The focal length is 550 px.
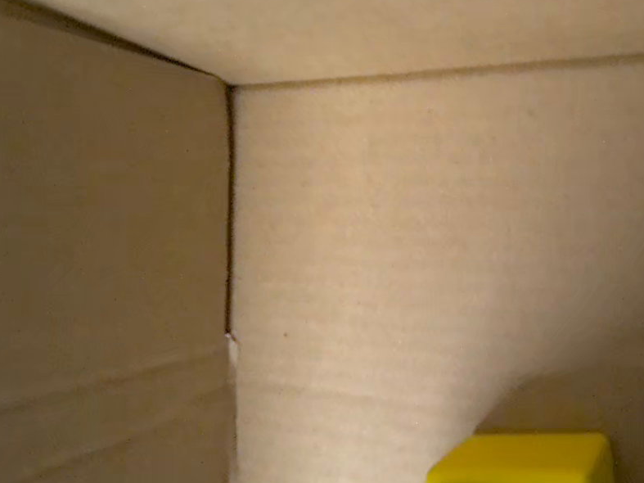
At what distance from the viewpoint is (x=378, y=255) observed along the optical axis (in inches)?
4.80

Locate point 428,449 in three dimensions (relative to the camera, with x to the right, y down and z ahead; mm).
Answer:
(23, 41, 115)

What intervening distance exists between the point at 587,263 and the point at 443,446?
0.05 meters

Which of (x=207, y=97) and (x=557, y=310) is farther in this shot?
(x=207, y=97)

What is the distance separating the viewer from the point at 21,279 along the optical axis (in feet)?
0.37

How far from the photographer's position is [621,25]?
0.254ft

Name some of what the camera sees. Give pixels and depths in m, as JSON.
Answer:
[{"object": "box floor", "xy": [556, 250], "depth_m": 0.097}]

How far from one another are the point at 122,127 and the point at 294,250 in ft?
0.13

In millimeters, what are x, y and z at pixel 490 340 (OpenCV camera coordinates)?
(34, 19, 106)

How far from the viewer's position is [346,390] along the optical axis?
128 mm

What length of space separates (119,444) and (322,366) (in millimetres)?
40

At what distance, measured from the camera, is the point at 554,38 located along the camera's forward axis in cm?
8.6

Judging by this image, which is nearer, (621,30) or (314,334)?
(621,30)

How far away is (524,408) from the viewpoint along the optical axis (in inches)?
4.02

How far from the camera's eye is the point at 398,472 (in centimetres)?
12.0

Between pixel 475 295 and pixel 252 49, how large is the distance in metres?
0.06

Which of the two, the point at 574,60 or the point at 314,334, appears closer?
the point at 574,60

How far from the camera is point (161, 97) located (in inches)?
5.14
